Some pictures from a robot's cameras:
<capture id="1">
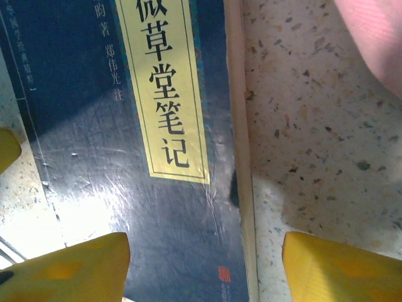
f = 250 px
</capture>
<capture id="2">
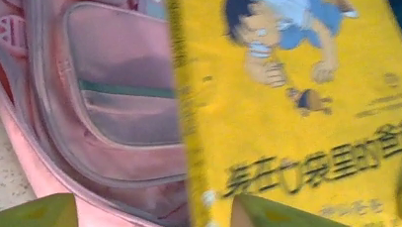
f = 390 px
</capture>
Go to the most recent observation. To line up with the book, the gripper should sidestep right.
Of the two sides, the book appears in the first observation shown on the left.
